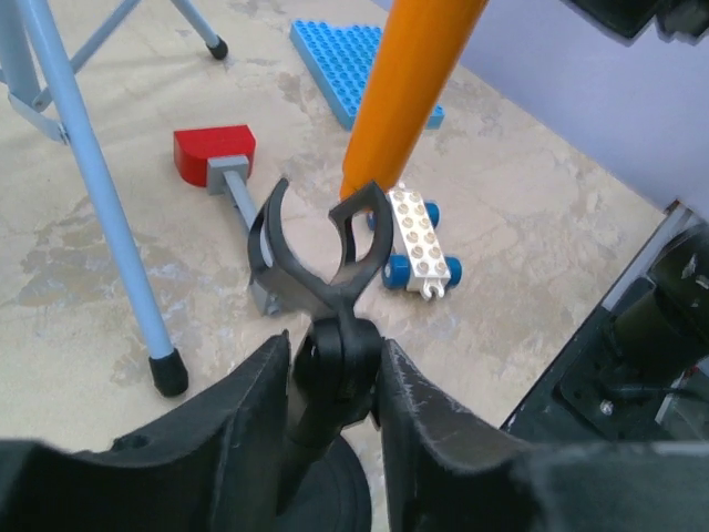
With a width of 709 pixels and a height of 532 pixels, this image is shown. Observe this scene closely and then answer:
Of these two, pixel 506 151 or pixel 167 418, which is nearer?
pixel 167 418

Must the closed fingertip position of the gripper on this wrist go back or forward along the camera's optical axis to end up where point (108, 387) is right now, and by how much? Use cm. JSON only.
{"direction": "forward", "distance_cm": 13.4}

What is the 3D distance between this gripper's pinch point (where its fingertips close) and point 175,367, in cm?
16.7

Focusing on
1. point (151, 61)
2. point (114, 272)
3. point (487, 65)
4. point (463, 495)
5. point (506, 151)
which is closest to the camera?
point (463, 495)

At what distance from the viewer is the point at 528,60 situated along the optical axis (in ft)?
2.107

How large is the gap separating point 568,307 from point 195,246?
330 millimetres

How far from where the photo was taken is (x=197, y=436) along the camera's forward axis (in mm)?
75

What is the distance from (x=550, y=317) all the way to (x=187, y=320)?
0.302m

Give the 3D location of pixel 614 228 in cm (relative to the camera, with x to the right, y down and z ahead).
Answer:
(29.4, -4.2, 53.3)

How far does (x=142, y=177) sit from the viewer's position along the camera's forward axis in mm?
392

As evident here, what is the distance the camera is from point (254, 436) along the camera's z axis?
0.091 m

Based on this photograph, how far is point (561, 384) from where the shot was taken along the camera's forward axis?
0.360 m

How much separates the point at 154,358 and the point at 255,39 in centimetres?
44.9

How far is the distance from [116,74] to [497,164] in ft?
1.355

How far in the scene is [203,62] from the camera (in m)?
0.518

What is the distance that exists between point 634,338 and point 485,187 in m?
0.216

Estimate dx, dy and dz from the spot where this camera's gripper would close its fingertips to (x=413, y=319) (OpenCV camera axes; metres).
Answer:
(0.054, 0.017, 0.228)

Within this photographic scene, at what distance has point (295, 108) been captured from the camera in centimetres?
51.1

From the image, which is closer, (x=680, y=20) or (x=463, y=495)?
(x=463, y=495)

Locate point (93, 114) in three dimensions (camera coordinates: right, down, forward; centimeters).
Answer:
(-23.3, -13.5, 42.3)

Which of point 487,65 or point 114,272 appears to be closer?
point 114,272

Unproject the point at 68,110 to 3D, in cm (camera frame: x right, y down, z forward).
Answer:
(-14.3, -7.8, 23.7)

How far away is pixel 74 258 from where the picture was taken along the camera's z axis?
12.94 inches

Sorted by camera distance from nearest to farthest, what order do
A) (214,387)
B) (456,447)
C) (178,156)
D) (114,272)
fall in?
(456,447)
(214,387)
(114,272)
(178,156)

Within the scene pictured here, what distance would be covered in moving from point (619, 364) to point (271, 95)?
42.3 centimetres

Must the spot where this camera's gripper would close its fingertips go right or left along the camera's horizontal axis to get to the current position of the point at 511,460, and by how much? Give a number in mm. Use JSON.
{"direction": "right", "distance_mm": 18}

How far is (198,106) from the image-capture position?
46.9 centimetres
